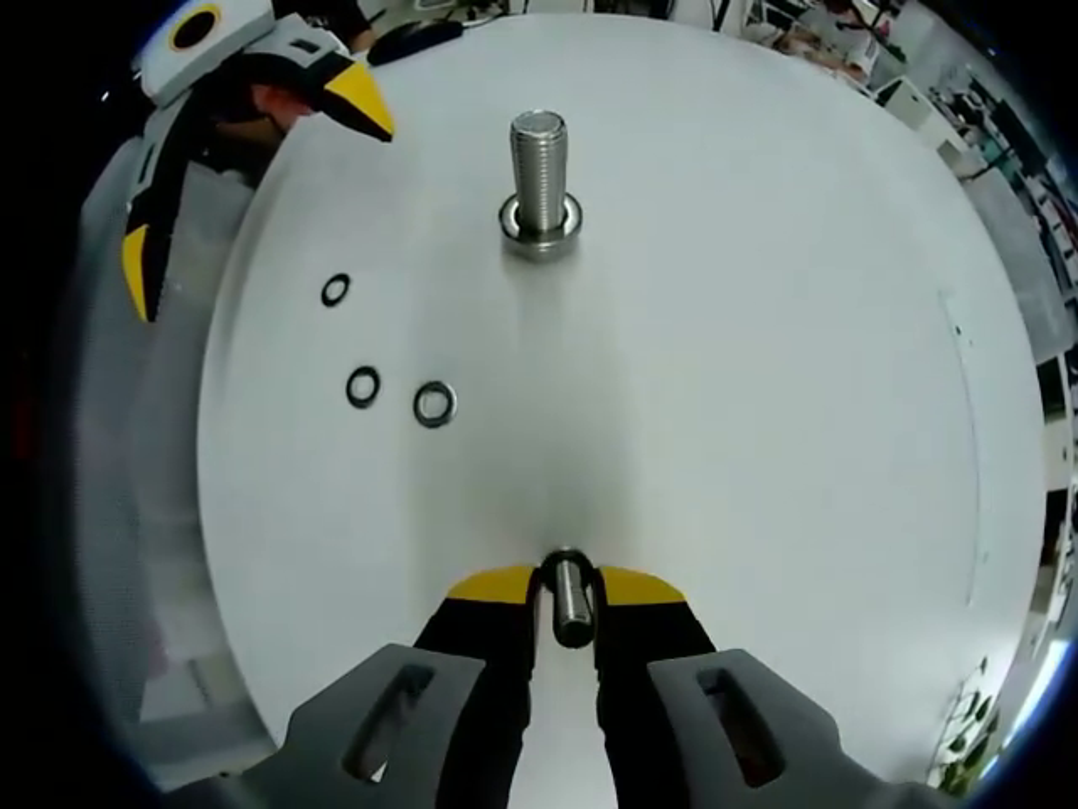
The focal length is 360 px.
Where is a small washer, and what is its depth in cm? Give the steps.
Position in the image: (435, 400)
Edges: (434, 381), (434, 427)
Span in the image = 427 - 381 = 46 px
Real span ~ 1.9 cm
Distance = focal length * real span / span in the image = 360 * 1.9 / 46 = 14.9 cm
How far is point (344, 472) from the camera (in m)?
0.137
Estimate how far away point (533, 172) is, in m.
0.106
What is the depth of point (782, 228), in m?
0.159
